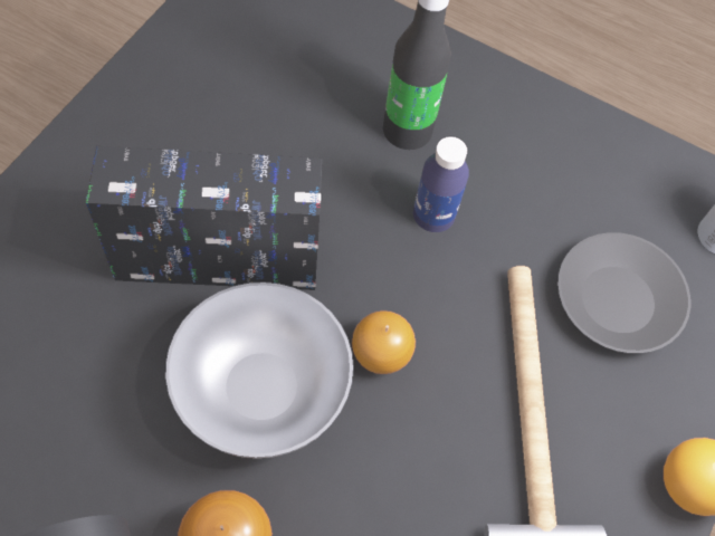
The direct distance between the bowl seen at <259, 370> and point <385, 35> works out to 476 mm.
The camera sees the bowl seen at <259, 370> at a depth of 925 mm.
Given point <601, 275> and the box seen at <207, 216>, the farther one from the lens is point <601, 275>.
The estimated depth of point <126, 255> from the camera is 912 mm.
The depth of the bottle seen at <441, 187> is 938 mm.
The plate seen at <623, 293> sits 994 mm from the camera.
